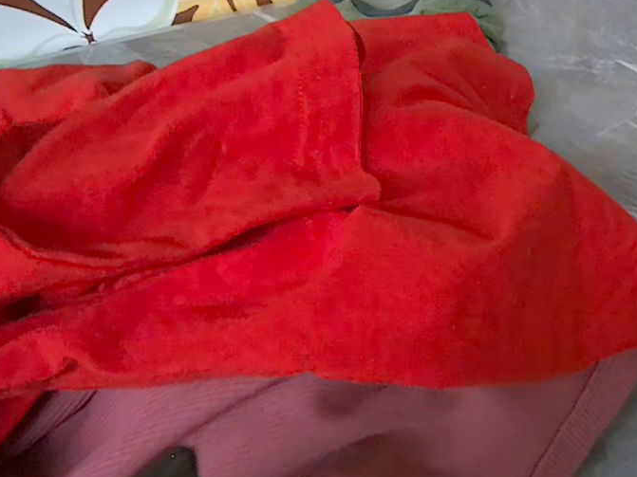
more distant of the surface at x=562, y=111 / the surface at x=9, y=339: the surface at x=562, y=111
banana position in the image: banana not visible
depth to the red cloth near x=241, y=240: 22.0 cm
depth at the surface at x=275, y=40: 25.8 cm
